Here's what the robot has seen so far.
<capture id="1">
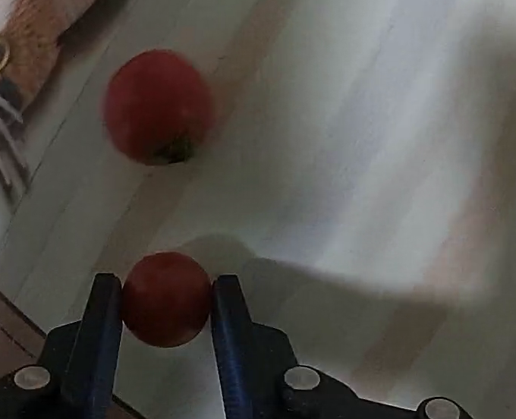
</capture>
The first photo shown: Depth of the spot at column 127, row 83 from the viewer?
0.120 metres.

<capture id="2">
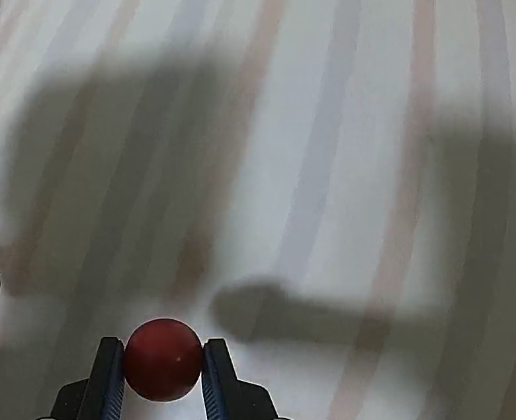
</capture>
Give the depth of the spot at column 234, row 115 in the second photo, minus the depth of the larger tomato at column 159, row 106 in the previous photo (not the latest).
0.071 metres.

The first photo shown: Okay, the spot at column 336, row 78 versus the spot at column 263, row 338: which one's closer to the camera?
The spot at column 263, row 338.

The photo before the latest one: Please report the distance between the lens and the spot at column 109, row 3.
0.147 metres.

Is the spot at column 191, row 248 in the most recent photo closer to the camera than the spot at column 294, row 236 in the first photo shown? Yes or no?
No.

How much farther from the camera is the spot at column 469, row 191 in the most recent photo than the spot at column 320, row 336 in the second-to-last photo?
0.036 metres.

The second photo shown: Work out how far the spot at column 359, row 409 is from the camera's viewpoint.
0.150 metres.

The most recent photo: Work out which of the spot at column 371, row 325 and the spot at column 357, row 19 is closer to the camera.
The spot at column 371, row 325.

